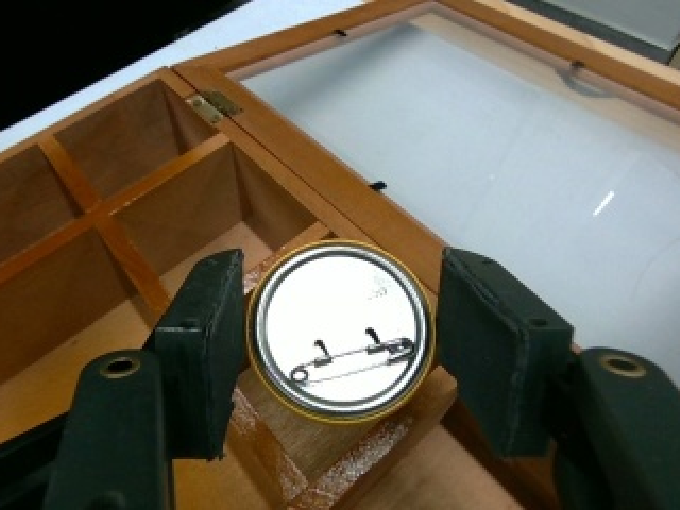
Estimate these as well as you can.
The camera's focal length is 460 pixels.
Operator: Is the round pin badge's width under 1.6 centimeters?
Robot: nope
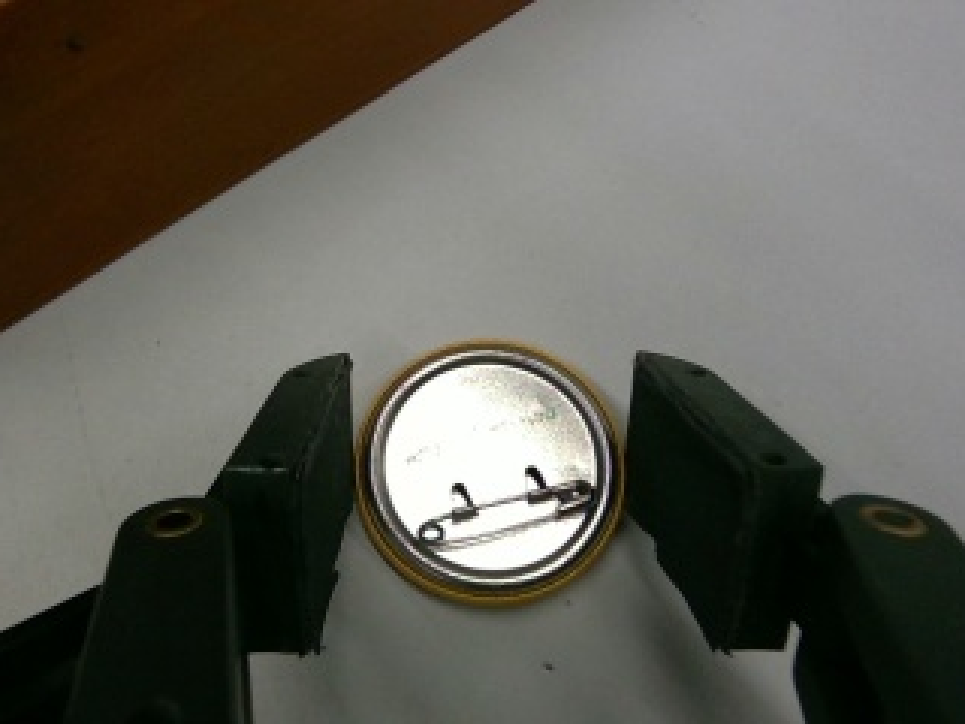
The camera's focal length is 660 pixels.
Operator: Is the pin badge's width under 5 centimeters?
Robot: yep
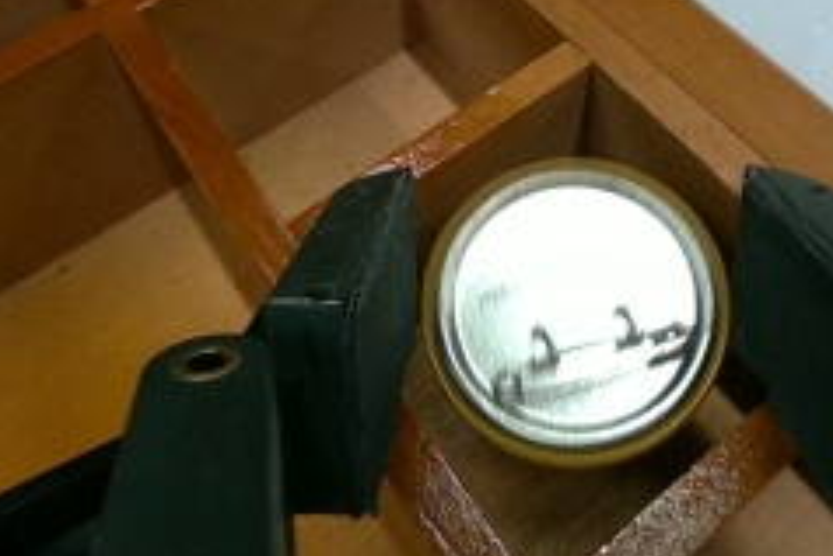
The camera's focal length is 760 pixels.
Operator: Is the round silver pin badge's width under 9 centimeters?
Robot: yep
